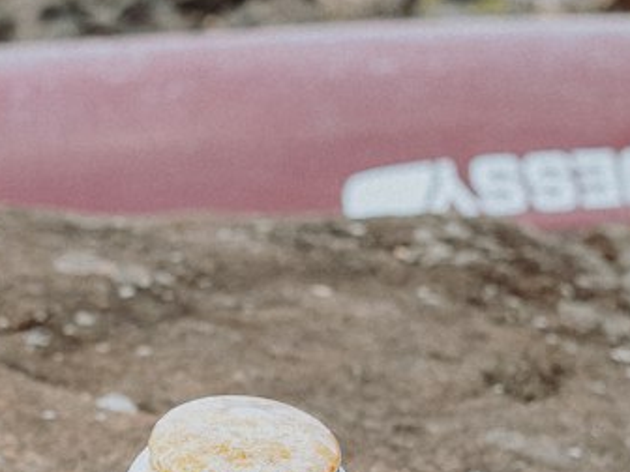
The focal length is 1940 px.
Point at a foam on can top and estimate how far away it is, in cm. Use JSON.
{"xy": [244, 452], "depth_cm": 55.1}
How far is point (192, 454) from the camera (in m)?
0.55
